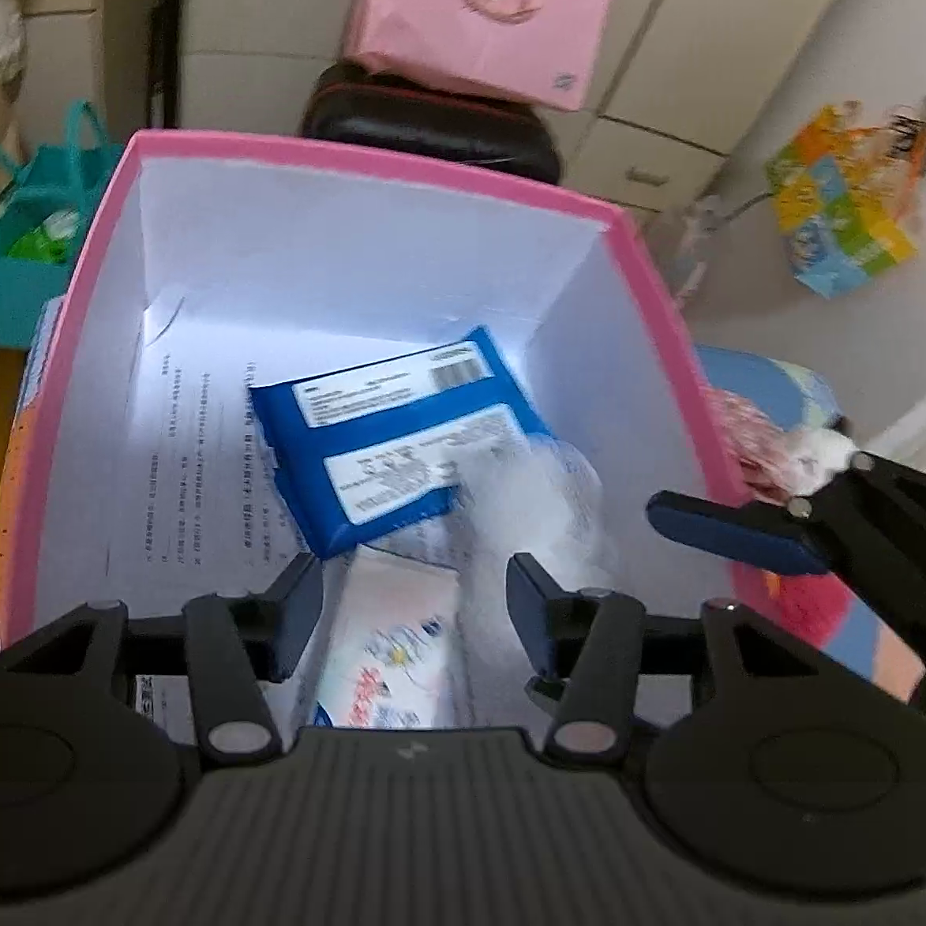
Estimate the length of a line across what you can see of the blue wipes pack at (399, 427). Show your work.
Physical size ≈ 7.3 cm
Endpoints: (375, 363), (434, 515)
Size in pixels = √((434 − 375)² + (515 − 363)²) = 163 px
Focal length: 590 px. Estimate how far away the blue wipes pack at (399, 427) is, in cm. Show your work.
Depth = focal length × physical size / size in pixels = 590 × 7.3 / 163 = 26.4 cm
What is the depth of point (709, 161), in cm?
100.7
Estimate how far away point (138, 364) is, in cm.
24.4
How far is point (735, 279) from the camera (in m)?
1.030
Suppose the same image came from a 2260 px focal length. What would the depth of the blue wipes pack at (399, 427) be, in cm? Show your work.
Depth = focal length × physical size / size in pixels = 2260 × 7.3 / 163 = 101.2 cm
